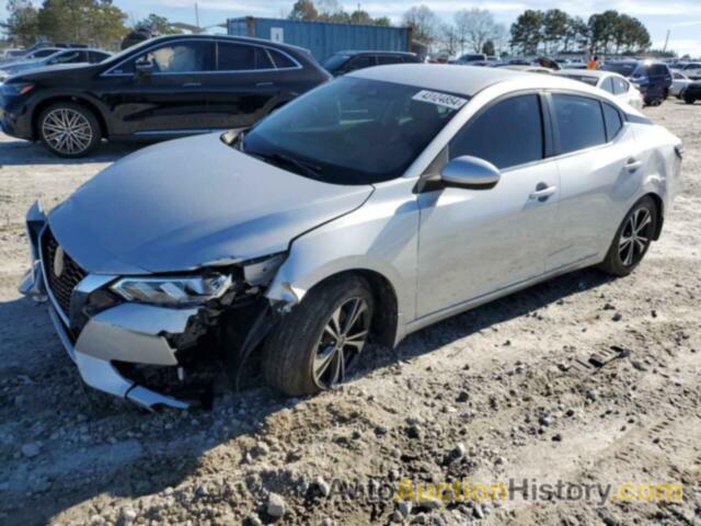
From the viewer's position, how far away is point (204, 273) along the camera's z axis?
2.52m

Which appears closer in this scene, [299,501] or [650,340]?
[299,501]

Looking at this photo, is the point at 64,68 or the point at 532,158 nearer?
the point at 532,158

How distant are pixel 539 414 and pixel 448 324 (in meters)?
1.00

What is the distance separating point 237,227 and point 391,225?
0.81m

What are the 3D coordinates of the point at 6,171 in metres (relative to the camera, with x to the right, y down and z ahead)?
(-4.23, -1.12, 7.06)

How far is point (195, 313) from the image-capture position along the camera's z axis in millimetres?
2498

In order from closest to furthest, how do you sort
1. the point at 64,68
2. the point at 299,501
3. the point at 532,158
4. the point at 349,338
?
the point at 299,501 < the point at 349,338 < the point at 532,158 < the point at 64,68

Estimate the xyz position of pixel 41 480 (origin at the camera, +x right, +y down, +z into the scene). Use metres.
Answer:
(-1.32, 0.93, 2.46)

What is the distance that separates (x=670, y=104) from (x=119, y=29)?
1746 inches

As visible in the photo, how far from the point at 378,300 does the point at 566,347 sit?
147cm

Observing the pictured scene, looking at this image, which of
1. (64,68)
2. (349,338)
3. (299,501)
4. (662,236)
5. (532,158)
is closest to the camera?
(299,501)

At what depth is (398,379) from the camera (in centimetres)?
332

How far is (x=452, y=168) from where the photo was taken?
123 inches

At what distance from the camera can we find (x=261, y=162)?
3361mm

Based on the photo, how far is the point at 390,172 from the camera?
10.3 ft

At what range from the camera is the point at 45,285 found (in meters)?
3.02

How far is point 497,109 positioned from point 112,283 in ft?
8.06

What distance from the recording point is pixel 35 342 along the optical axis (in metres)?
3.38

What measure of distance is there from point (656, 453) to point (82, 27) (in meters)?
55.9

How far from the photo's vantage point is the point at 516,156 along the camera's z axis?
3658 mm

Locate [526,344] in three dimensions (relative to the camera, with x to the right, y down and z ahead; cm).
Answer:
(117, 54, 383)

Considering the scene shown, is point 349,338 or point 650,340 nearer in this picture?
point 349,338
